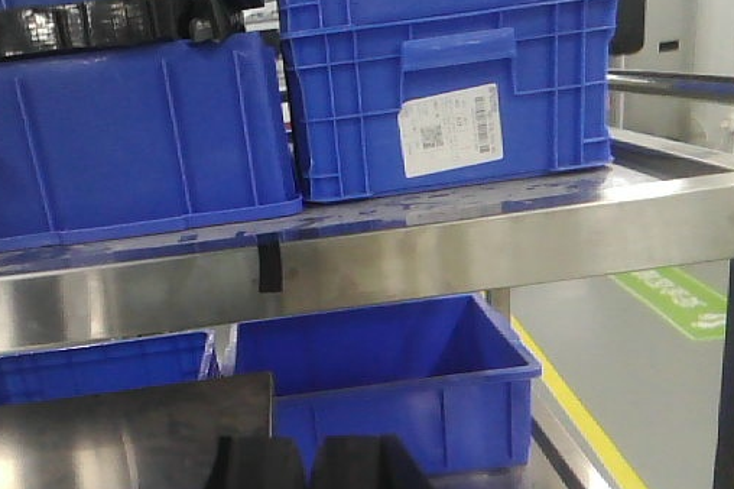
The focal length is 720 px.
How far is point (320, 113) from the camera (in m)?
0.697
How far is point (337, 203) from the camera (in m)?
0.735
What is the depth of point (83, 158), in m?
0.691
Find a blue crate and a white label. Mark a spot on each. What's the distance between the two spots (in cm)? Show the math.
Blue crate: at (347, 115), depth: about 69.7 cm
White label: at (448, 123), depth: about 70.7 cm
Gap across the image: about 9.9 cm
Depth gap = 70.7 - 69.7 = 1.0 cm
Straight-line distance = sqrt(gap across the image^2 + depth gap^2) = sqrt(9.9^2 + 1.0^2) = 10.0 cm
